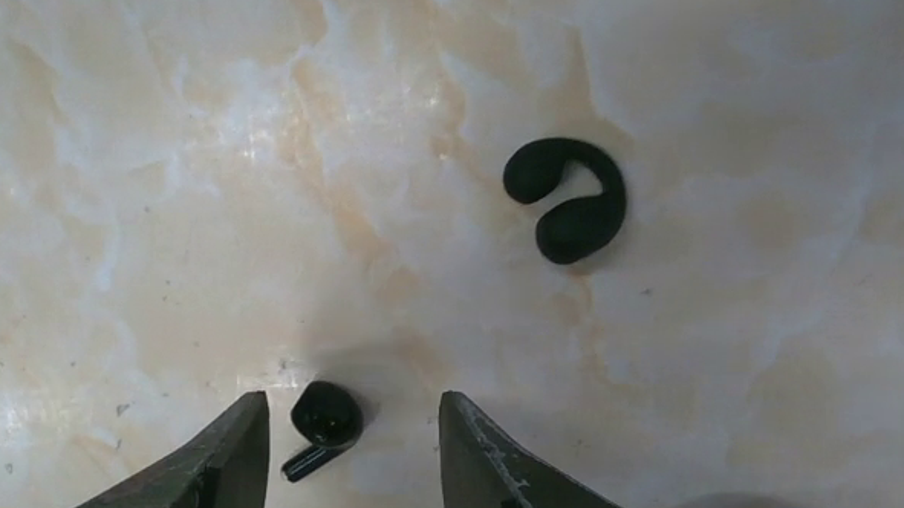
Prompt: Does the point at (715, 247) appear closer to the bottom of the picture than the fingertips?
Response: no

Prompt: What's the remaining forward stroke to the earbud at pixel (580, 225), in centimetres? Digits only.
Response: 2.1

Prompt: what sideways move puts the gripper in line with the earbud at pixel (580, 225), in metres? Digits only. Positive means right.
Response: +0.047

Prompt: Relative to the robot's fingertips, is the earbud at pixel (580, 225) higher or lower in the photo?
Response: higher

